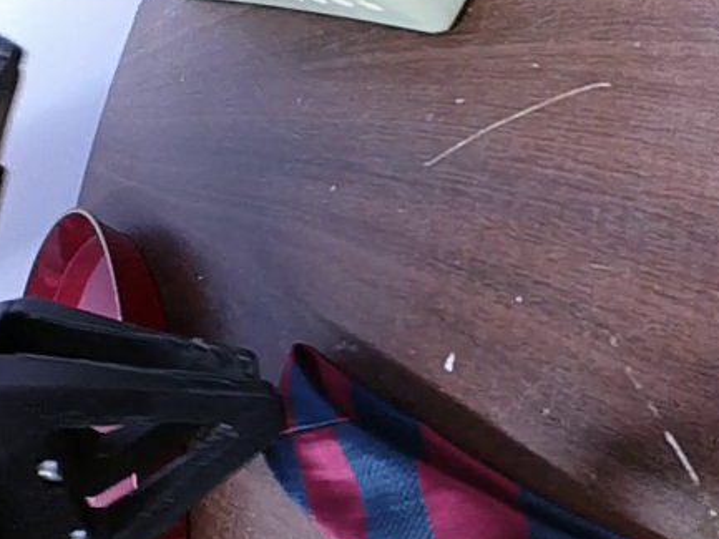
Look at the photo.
Find the distance between the surface at (535, 304) and the surface at (39, 65). 42.1 cm.
Please determine whether the surface at (39, 65) is closer to the camera than the surface at (399, 45). Write 1 for yes and 0 for no. 0
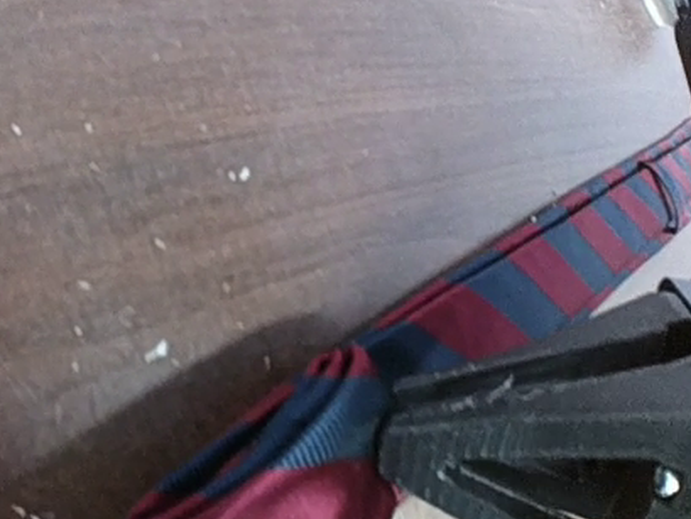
Find the distance between the surface at (142, 200) and the surface at (259, 386). 5.0 cm.
Please determine whether the surface at (364, 152) is closer to the camera than the surface at (259, 386). Write 1 for yes and 0 for no. 0
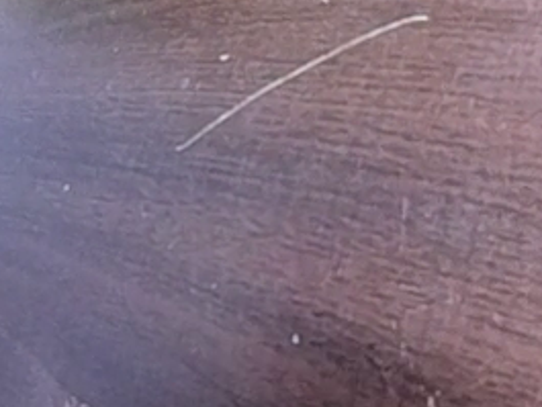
Find the distance between the surface at (19, 266) and the surface at (332, 350). 9.4 cm.
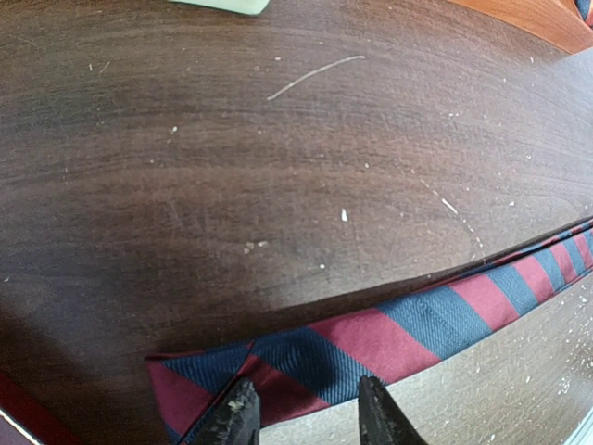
Find the distance between the surface at (444, 241) and the surface at (217, 91). 12.0 cm.
